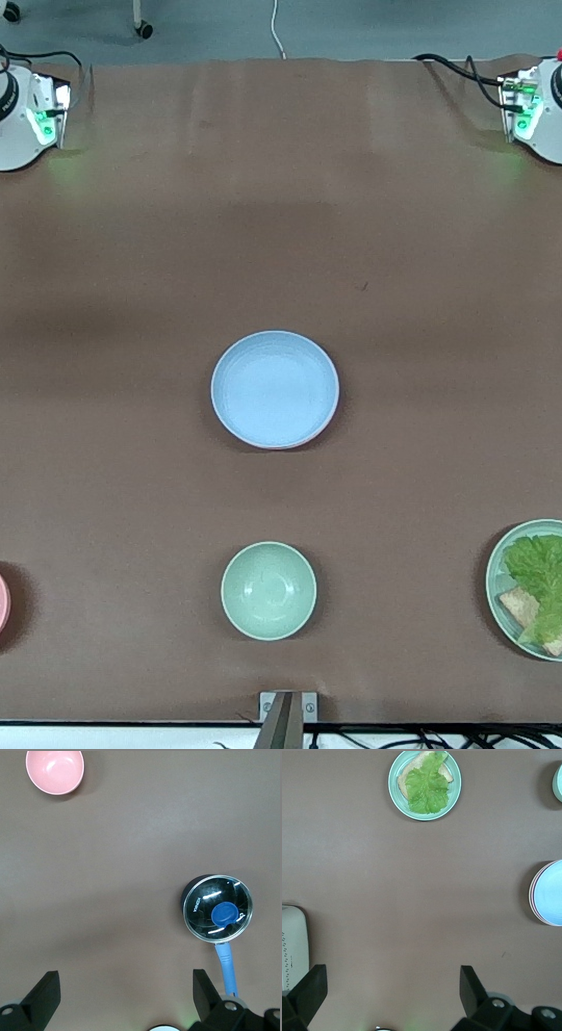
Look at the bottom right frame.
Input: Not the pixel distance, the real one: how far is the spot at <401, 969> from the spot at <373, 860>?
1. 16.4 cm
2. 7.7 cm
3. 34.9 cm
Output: 3.
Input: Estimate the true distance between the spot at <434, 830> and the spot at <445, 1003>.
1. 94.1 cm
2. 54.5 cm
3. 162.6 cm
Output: 2.
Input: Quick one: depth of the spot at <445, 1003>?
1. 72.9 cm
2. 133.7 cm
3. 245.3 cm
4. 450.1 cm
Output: 1.
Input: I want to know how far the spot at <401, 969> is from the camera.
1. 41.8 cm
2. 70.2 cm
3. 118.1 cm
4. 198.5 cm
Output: 2.
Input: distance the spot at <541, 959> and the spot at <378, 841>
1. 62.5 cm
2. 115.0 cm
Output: 1.
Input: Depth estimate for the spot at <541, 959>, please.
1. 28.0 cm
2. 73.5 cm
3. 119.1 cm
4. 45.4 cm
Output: 2.
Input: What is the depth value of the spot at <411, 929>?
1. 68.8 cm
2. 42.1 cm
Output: 1.
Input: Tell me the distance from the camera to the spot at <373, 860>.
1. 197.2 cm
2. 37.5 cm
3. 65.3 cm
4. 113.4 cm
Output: 3.
